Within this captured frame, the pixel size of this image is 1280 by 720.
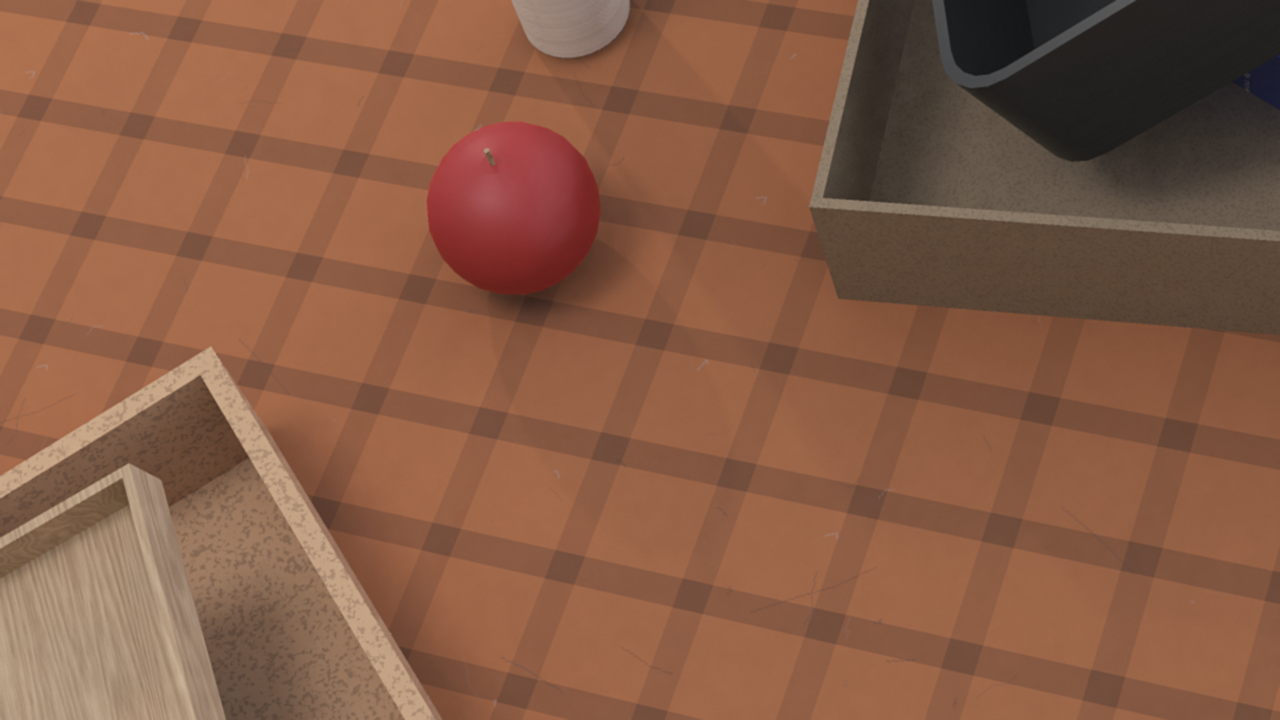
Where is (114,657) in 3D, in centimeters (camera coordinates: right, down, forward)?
(-21.4, 12.1, 118.9)

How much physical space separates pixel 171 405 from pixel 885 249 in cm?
31.7

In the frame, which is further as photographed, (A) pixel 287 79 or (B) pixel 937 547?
(A) pixel 287 79

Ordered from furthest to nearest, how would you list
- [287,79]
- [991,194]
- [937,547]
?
[287,79] > [991,194] > [937,547]

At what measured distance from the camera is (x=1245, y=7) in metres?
1.175

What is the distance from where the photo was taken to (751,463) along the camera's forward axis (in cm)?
127.1

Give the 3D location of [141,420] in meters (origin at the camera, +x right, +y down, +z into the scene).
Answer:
(-0.217, 0.026, 1.270)

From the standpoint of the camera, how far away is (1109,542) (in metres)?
1.214

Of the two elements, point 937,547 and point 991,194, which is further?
point 991,194

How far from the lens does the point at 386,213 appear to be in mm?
1385

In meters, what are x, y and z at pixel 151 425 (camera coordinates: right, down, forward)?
(-0.213, 0.029, 1.276)

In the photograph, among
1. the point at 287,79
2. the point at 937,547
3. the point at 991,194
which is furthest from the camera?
the point at 287,79

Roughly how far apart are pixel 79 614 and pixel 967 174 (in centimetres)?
43.9

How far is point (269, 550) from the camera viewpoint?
4.266 feet

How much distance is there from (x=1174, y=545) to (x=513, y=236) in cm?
31.7

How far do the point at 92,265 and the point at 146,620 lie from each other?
0.275 metres

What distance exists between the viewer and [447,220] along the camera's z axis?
1.299 m

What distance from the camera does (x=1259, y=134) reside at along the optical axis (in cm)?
129.5

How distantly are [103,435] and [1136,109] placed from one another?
0.463 meters

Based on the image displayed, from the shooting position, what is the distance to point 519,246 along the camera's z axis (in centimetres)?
129.0

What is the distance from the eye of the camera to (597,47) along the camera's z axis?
4.588ft

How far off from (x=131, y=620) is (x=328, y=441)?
0.165m

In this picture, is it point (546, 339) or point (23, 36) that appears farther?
point (23, 36)
